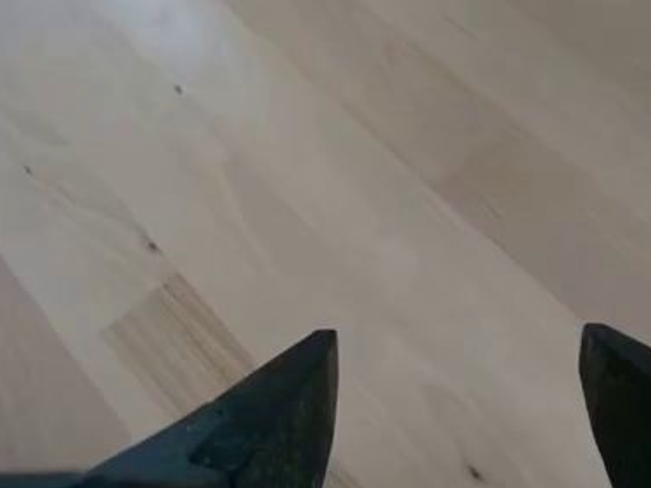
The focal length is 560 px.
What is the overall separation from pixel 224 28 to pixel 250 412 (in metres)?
0.24

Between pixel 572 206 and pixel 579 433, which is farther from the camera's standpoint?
pixel 572 206

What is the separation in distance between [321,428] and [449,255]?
12.8cm

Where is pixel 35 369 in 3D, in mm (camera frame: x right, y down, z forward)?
(-103, 45, 218)

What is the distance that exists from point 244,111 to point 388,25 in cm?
7.6

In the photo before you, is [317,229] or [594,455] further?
[317,229]

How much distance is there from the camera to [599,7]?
24.1 centimetres

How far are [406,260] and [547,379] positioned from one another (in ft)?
0.22

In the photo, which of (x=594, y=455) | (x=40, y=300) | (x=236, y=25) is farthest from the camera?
(x=236, y=25)

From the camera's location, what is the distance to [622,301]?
18.7 cm

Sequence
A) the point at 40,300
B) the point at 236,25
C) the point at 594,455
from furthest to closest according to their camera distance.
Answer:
the point at 236,25
the point at 40,300
the point at 594,455

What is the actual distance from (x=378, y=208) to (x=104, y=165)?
117mm

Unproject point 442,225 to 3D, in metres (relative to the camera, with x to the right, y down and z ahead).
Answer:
(0.045, -0.007, 0.211)

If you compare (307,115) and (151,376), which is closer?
(151,376)

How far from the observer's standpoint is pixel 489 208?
8.28 inches

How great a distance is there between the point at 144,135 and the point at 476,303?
15.6cm

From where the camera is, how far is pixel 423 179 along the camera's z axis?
0.22 meters

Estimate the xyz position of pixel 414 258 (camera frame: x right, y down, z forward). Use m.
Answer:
(0.034, 0.005, 0.208)

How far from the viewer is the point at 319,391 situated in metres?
0.09

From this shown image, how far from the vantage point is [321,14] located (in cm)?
26.5

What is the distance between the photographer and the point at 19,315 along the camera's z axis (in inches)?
8.96

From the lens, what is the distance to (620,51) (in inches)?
9.06

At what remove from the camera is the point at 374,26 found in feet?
0.84
